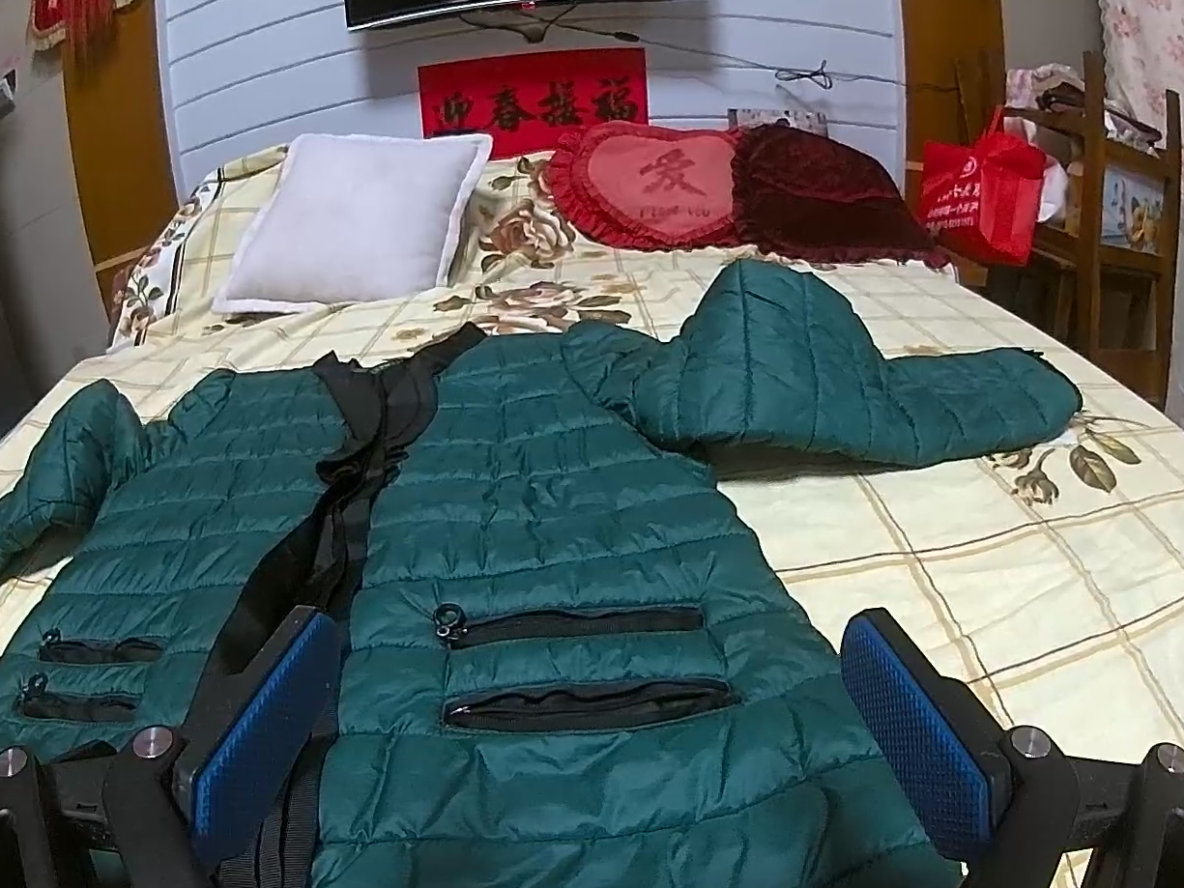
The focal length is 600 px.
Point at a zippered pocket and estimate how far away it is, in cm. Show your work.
Pixel: (557, 623)
Edge pixels: (436, 626), (702, 626)
Span in pixels = 702 − 436 = 266 px
Real span ≈ 11.5 cm
Depth = focal length × real span ÷ span in pixels = 600 × 11.5 ÷ 266 = 25.9 cm
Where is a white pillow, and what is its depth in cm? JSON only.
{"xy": [363, 217], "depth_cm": 86.1}
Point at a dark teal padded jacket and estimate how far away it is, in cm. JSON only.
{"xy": [519, 845], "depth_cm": 15.6}
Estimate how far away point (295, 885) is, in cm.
13.6
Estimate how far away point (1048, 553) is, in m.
0.273
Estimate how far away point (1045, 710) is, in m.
0.188
